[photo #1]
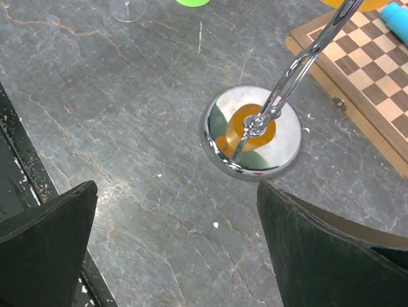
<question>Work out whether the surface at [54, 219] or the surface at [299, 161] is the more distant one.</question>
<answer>That's the surface at [299, 161].</answer>
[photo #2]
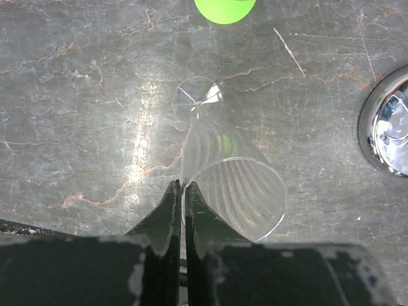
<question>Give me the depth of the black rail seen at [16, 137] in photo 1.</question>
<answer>About 35.8 cm.</answer>
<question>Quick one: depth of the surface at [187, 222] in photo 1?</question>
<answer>Somewhere near 35.3 cm.</answer>
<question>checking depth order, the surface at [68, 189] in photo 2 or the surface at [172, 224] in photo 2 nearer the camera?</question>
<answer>The surface at [172, 224] in photo 2 is the nearer one.</answer>
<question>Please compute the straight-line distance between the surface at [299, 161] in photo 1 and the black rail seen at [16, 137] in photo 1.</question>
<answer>I'd say 40.1 cm.</answer>
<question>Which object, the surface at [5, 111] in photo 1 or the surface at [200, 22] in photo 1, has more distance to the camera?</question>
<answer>The farther one is the surface at [200, 22] in photo 1.</answer>
